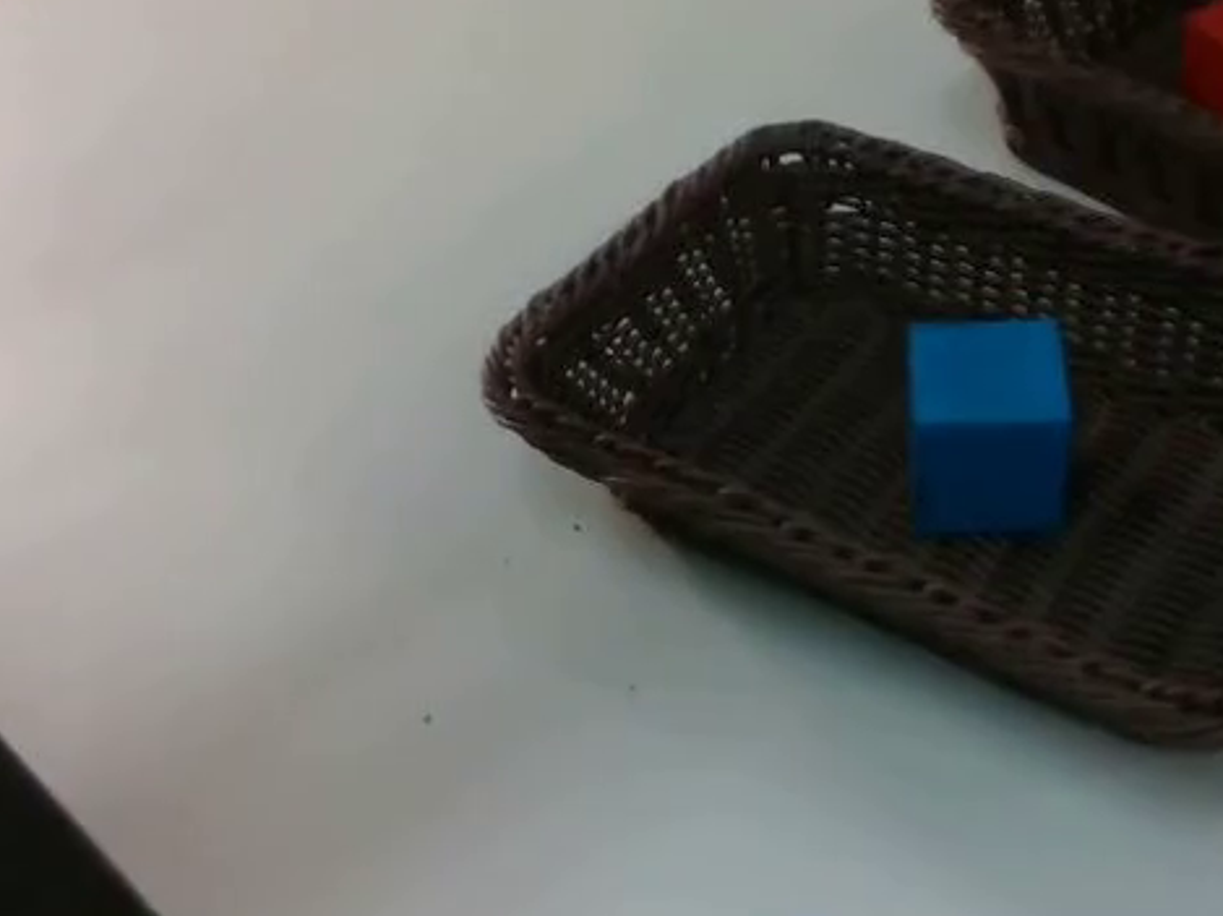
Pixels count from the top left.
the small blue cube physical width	5cm.
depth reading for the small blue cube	50cm.
